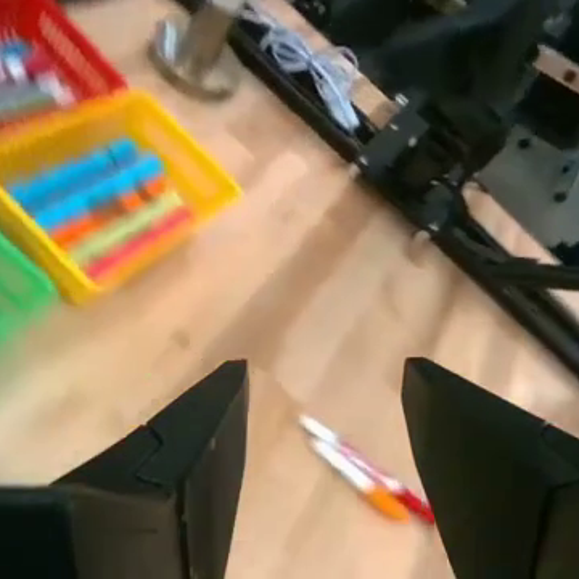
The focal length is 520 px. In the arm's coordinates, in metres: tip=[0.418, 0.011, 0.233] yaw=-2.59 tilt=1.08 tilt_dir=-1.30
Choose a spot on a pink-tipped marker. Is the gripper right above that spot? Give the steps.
Pink-tipped marker: at (410, 499)
Where the gripper would land: (97, 576)
Offset right in the picture ≈ 0.218 m
Offset up in the picture ≈ 0.069 m
Picture right, in the arm's axes = (cos(yaw), sin(yaw)) = (cos(-2.59), sin(-2.59)) = (-0.852, -0.524)
Picture up, in the arm's axes = (-sin(yaw), cos(yaw)) = (0.524, -0.852)
Move = offset right * picture right + offset up * picture up = 0.218 * (-0.852, -0.524) + 0.069 * (0.524, -0.852) = (-0.150, -0.173) m
New position = tip + move = (0.418, 0.011) + (-0.150, -0.173) = (0.268, -0.162) m
Length of the move = sqrt((-0.150)^2 + (-0.173)^2) = 0.229 m
Lined up (within 0.02 m)? 0.229 >= 0.02, so no
